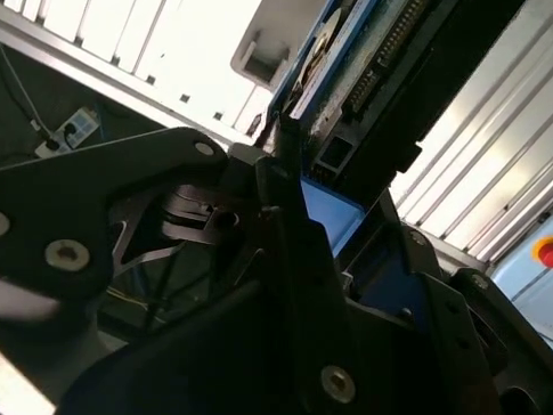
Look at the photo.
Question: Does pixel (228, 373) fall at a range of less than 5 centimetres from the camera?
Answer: no

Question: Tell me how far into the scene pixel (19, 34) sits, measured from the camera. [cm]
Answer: Around 46.4 centimetres.

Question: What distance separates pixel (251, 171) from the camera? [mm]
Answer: About 116 millimetres from the camera.

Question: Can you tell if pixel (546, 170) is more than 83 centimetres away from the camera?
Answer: no

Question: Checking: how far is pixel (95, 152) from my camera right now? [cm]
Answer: Close to 9.1 centimetres.

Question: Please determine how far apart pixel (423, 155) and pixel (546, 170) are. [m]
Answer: Estimated: 0.150 metres.

